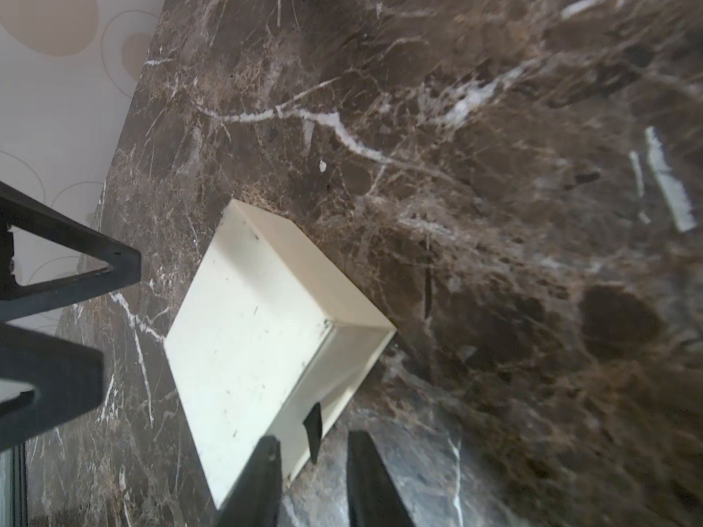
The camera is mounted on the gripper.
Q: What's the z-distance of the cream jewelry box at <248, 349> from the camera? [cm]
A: 12.1 centimeters
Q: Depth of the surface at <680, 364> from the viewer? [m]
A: 0.087 meters
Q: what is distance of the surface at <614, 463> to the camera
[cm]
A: 9.1 centimeters
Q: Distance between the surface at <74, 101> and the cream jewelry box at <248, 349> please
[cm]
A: 47.0 centimeters
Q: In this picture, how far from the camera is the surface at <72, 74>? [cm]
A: 38.3 centimeters
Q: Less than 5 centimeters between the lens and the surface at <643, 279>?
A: No
